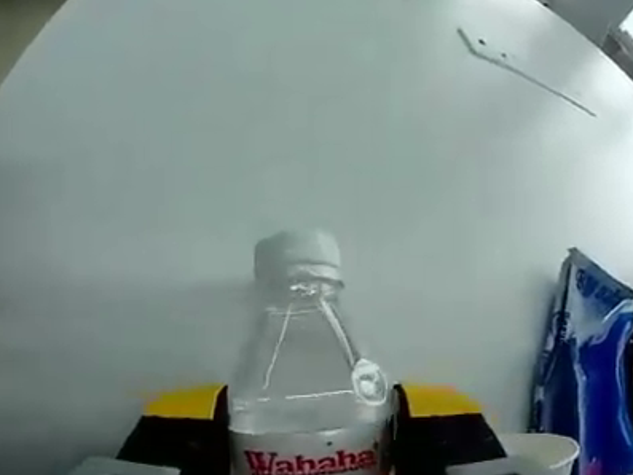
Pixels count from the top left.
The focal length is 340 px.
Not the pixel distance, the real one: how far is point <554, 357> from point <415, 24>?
~13.3 inches
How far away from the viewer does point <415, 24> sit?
~11.8 inches
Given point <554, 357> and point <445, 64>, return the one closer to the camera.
Point <554, 357>
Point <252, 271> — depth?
~6.1 inches
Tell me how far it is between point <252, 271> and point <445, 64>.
~10.6 inches
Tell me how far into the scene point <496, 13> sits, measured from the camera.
~16.9 inches
